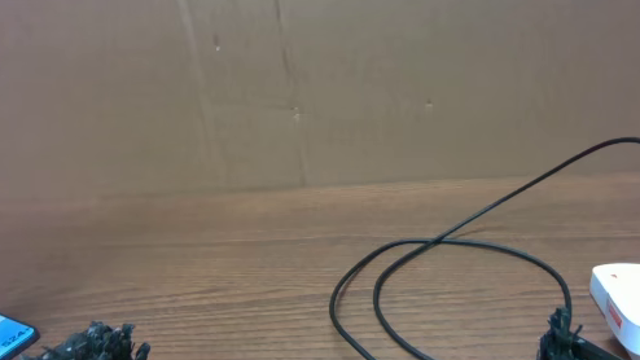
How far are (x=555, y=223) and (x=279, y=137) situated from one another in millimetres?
394

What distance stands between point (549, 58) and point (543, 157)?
0.133 metres

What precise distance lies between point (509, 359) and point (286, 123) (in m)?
0.441

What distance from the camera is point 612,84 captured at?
0.520m

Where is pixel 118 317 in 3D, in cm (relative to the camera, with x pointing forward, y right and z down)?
(42.8, -20.4, 14.0)

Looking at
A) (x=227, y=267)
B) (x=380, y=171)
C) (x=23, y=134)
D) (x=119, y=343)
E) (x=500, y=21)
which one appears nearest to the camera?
(x=119, y=343)

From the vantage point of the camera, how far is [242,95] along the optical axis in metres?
0.635

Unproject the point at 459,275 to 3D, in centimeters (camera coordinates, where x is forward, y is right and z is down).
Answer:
(40.7, 13.8, 9.4)

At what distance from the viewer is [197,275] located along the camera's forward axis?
1.571 ft

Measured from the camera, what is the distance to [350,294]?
16.05 inches

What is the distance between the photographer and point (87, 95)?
2.262 feet

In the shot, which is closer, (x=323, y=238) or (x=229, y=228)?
(x=323, y=238)

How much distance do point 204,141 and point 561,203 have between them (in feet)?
1.704

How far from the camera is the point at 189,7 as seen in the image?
1.976ft

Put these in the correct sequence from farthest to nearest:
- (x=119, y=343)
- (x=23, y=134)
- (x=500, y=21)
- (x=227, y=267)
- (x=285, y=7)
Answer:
(x=23, y=134) → (x=285, y=7) → (x=500, y=21) → (x=227, y=267) → (x=119, y=343)

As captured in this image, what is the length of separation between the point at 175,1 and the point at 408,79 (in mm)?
344

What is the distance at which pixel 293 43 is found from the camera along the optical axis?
59.1 centimetres

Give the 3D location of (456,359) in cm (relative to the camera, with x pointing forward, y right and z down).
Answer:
(31.5, 10.6, 13.9)

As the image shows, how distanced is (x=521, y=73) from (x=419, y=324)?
14.42 inches

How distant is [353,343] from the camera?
0.343m

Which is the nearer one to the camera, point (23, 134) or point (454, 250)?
point (454, 250)

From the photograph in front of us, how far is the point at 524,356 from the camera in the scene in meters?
0.306

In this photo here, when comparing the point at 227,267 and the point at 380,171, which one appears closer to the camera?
the point at 227,267
